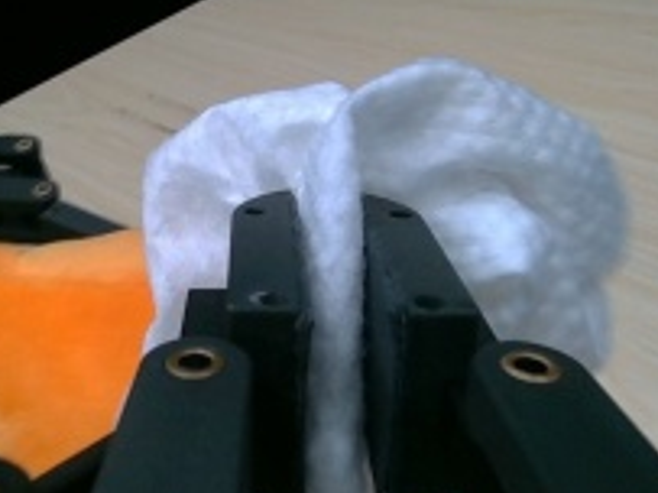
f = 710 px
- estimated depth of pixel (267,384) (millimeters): 75
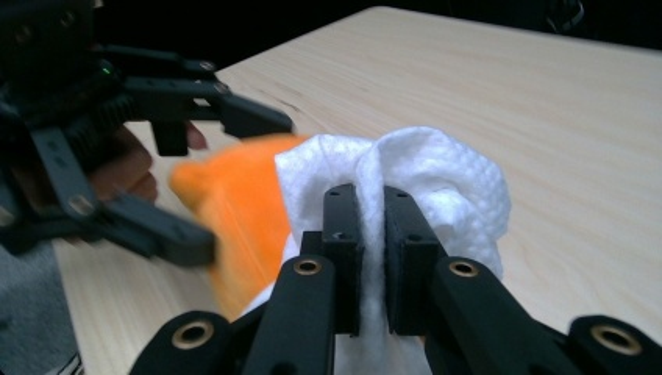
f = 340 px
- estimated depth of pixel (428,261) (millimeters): 71
